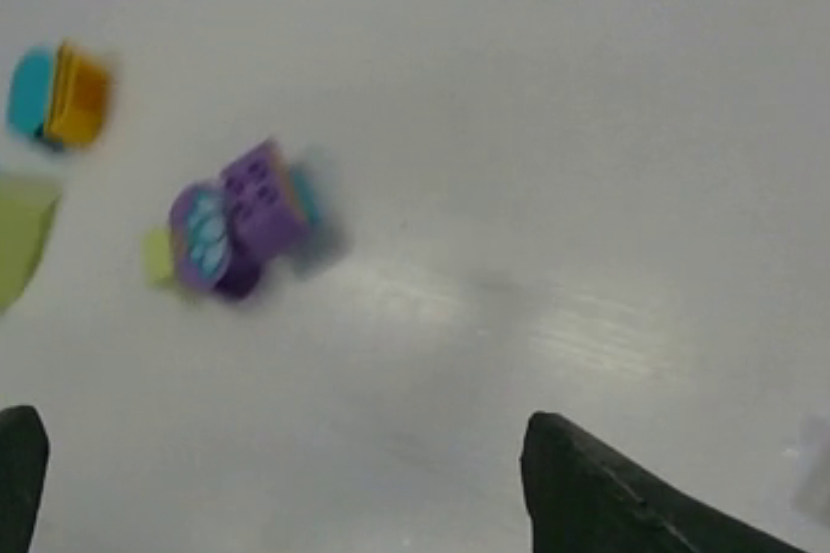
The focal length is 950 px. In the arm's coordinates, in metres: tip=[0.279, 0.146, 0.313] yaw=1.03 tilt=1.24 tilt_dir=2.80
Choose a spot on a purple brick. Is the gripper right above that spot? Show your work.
Purple brick: pixel (271, 220)
Where the gripper would land: (664, 542)
Error right in the image ≈ -0.168 m
Error up in the image ≈ 0.164 m
Image right, in the arm's axes = (cos(yaw), sin(yaw)) = (cos(1.03), sin(1.03)) = (0.515, 0.857)
Image up, in the arm's axes = (-sin(yaw), cos(yaw)) = (-0.857, 0.515)
Move = error right × image right + error up × image up = -0.168 × (0.515, 0.857) + 0.164 × (-0.857, 0.515) = (-0.227, -0.060) m
Target = tip + move = (0.279, 0.146) + (-0.227, -0.060) = (0.052, 0.086) m
Length of the move = √((-0.227)² + (-0.060)²) = 0.235 m
Lined up (within 0.02 m)? 0.235 ≥ 0.02, so no
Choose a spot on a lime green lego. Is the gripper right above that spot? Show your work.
Lime green lego: pixel (18, 206)
Where the gripper would land: (664, 542)
Error right in the image ≈ -0.128 m
Error up in the image ≈ 0.087 m
Image right, in the arm's axes = (cos(yaw), sin(yaw)) = (cos(1.03), sin(1.03)) = (0.515, 0.857)
Image up, in the arm's axes = (-sin(yaw), cos(yaw)) = (-0.857, 0.515)
Move = error right × image right + error up × image up = -0.128 × (0.515, 0.857) + 0.087 × (-0.857, 0.515) = (-0.140, -0.065) m
Target = tip + move = (0.279, 0.146) + (-0.140, -0.065) = (0.139, 0.081) m
Length of the move = √((-0.140)² + (-0.065)²) = 0.154 m
Lined up (within 0.02 m)? 0.154 ≥ 0.02, so no
